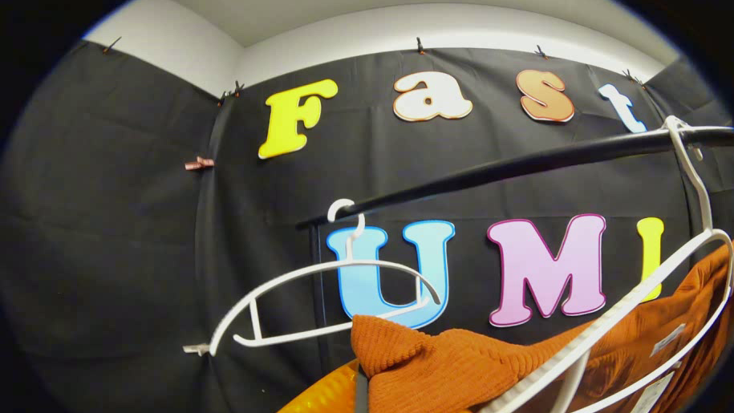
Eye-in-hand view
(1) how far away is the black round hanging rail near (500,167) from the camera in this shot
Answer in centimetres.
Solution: 18.3 cm
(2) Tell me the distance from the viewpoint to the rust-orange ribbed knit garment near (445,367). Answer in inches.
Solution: 3.8 in
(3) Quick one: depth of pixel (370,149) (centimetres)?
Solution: 70.4 cm
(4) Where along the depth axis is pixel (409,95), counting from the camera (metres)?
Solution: 0.729 m
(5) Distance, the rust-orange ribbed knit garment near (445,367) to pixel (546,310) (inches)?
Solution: 23.0 in
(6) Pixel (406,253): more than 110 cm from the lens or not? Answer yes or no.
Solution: no
